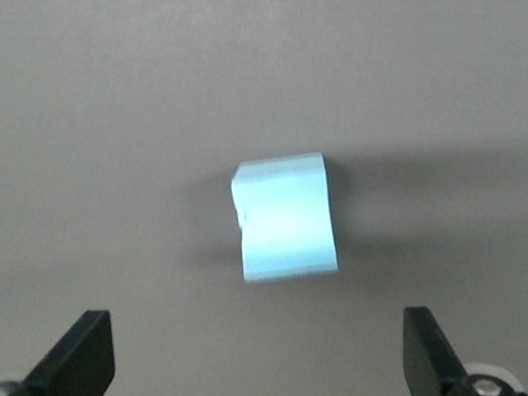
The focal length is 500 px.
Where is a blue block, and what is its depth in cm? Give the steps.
Location: (280, 195)
Edge pixels: (240, 223), (328, 211)
Size in the image = √((328 − 240)² + (223 − 211)²) = 89 px
Real size ≈ 5.2 cm
Distance from the camera = focal length × real size ÷ size in the image = 500 × 5.2 ÷ 89 = 29.2 cm
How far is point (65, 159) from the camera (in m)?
0.347
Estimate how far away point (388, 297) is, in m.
0.362
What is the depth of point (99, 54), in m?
0.336
